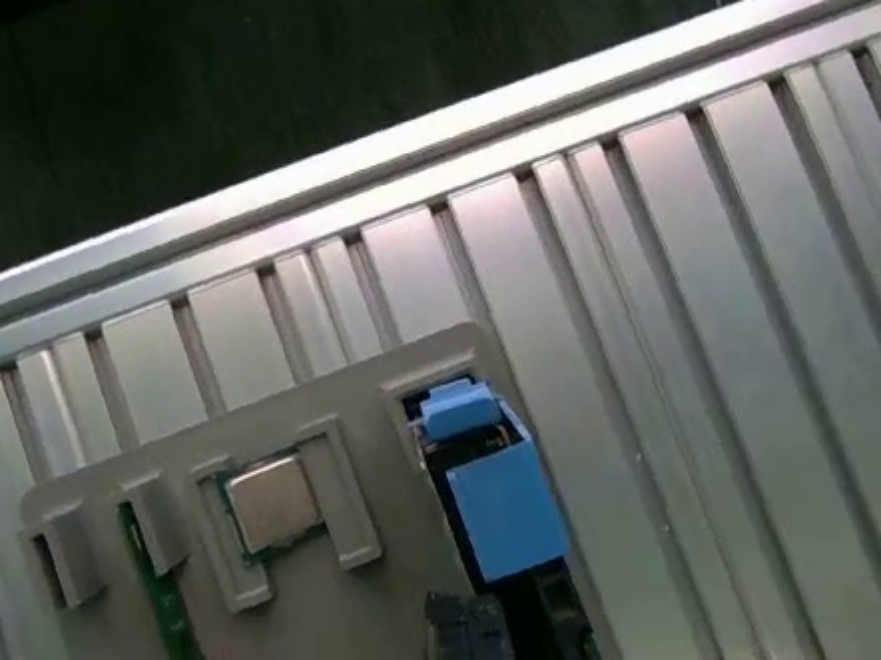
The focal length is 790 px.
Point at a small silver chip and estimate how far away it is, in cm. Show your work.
Pixel: (272, 499)
Edge pixels: (259, 465), (286, 542)
Span in the image = sqrt((286 - 259)^2 + (542 - 465)^2) = 82 px
Real span: about 3.2 cm
Depth = focal length * real span / span in the image = 790 * 3.2 / 82 = 30.8 cm
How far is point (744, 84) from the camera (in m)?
0.346
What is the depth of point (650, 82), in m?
0.351
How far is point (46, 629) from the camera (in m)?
0.323
